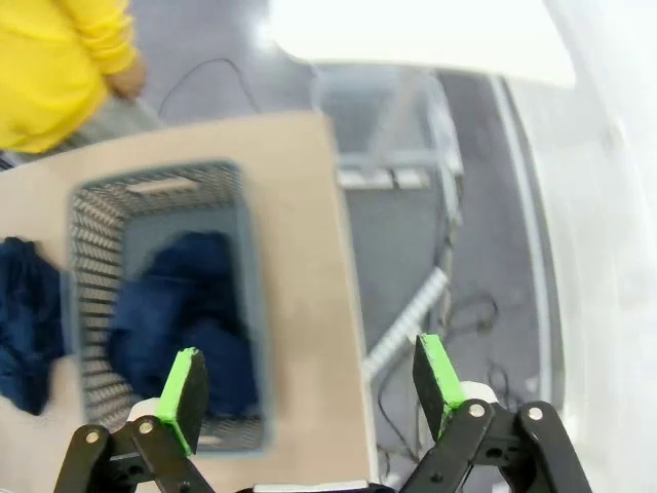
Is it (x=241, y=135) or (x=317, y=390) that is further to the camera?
(x=241, y=135)

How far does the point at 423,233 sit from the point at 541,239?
0.530 metres

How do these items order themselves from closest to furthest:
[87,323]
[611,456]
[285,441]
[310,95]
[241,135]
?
[87,323]
[285,441]
[241,135]
[611,456]
[310,95]

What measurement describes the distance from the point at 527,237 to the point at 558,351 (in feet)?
1.658

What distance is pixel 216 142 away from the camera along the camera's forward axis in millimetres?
510

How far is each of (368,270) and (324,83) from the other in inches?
29.46

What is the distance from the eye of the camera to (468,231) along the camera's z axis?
1.437 m

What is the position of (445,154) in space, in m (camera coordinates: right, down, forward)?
(0.458, -0.397, 1.388)

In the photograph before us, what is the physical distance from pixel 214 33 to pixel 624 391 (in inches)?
90.00

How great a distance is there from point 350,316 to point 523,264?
1.229 metres

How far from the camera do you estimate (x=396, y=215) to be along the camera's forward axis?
56.36 inches

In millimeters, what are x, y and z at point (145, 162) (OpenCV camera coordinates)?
(-272, -138, 499)

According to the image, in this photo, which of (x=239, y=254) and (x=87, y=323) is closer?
(x=87, y=323)

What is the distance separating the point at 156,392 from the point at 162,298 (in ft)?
0.362

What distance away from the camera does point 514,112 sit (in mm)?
1491

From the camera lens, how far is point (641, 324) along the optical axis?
0.890 meters

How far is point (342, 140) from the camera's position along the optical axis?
4.716 ft

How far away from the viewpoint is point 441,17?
579 millimetres

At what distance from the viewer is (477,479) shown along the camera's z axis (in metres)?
1.264

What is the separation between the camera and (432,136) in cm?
148.4

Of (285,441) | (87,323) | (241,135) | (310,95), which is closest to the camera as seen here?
(87,323)

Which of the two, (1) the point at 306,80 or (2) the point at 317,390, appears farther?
(1) the point at 306,80

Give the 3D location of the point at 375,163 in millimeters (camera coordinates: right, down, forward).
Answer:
(163, -321, 1275)
